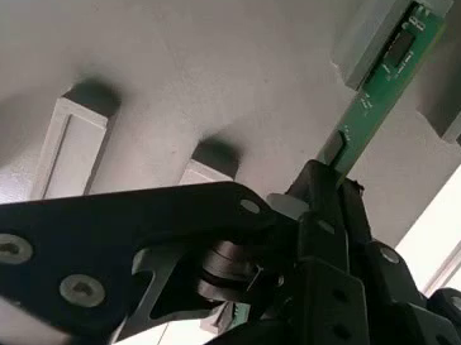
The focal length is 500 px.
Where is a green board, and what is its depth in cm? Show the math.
Location: (410, 42)
Endpoints: (332, 166), (430, 11)
Size in the image = √((430 - 332)² + (166 - 11)²) = 183 px
Physical size ≈ 5.5 cm
Distance = focal length · physical size / size in the image = 500 · 5.5 / 183 = 15.0 cm
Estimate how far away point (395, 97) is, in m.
0.152
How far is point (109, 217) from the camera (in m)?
0.092
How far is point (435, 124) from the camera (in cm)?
17.1
